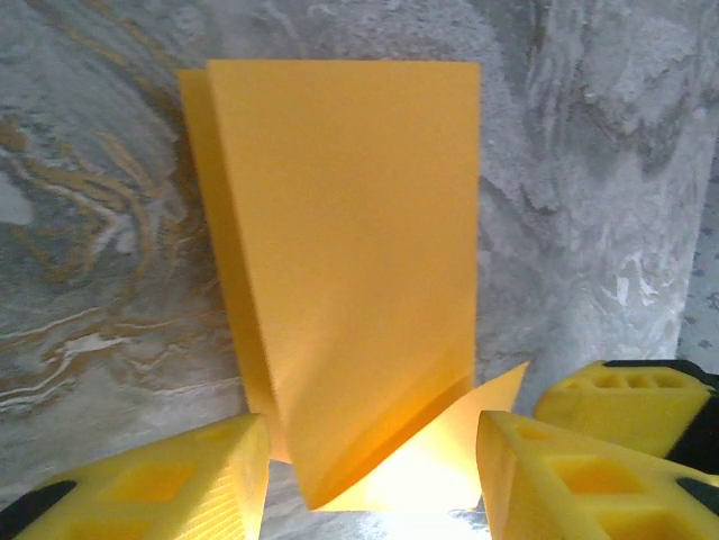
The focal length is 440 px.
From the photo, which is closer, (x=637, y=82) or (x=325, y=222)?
(x=325, y=222)

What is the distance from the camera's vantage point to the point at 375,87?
0.113 meters

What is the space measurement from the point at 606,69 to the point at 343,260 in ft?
0.693

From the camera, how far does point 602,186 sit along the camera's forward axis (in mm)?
261

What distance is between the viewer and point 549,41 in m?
0.190

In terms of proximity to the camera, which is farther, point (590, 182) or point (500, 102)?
point (590, 182)

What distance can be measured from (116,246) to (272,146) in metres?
0.038

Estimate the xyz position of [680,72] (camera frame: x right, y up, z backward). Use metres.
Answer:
(0.236, 0.148, -0.326)

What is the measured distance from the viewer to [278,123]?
9.4 centimetres

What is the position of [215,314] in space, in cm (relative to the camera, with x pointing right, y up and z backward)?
(-3.6, -1.1, -10.7)

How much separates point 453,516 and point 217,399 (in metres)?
0.150

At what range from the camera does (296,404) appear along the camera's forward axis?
10.8 centimetres

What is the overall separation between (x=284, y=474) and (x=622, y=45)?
0.277 meters

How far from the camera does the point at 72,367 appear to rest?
3.46 inches

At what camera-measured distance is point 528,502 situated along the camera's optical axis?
0.065 meters

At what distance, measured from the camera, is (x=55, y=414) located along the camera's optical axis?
8.7cm

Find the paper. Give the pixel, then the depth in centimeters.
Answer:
(347, 226), 11.2 centimeters

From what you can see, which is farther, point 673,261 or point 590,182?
point 673,261
